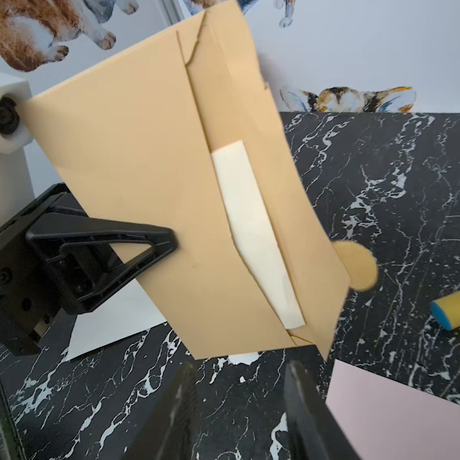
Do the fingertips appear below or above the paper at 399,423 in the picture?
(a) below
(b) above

b

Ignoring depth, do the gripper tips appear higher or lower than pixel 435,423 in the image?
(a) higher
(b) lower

a

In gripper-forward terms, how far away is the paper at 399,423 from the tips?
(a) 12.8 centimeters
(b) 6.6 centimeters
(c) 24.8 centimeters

b

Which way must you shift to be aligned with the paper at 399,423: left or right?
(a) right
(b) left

a

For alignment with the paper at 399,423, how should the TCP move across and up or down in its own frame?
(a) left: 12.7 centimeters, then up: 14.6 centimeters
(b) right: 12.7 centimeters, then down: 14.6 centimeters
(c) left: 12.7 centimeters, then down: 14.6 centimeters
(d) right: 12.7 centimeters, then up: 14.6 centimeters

b

